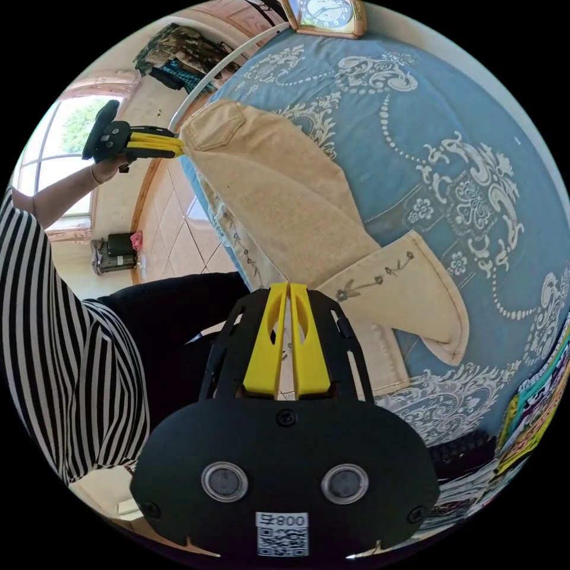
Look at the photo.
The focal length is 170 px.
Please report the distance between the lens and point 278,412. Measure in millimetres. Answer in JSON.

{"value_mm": 46}

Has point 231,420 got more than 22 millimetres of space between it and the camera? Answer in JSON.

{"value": true}

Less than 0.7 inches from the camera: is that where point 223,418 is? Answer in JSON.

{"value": false}

